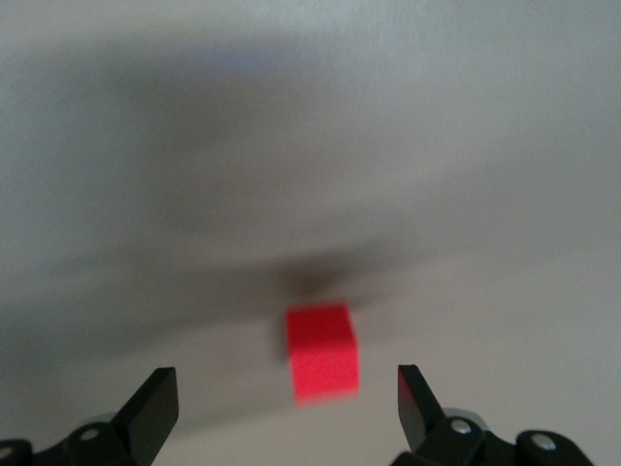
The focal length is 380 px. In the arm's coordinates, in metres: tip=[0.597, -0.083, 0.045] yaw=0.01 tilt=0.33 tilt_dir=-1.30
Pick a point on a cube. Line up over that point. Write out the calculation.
Cube: pixel (321, 352)
Spot straight below the gripper: (287, 361)
Offset right in the picture ≈ 0.015 m
Offset up in the picture ≈ 0.004 m
Picture right, in the arm's axes = (cos(yaw), sin(yaw)) = (cos(0.01), sin(0.01)) = (1.000, 0.010)
Picture up, in the arm's axes = (-sin(yaw), cos(yaw)) = (-0.010, 1.000)
Move = offset right * picture right + offset up * picture up = 0.015 * (1.000, 0.010) + 0.004 * (-0.010, 1.000) = (0.015, 0.004) m
Goal = tip + move = (0.597, -0.083) + (0.015, 0.004) = (0.612, -0.079) m
Distance to move = sqrt(0.015^2 + 0.004^2) = 0.016 m
Lined up before the move (within 0.02 m)? 0.016 < 0.02, so yes
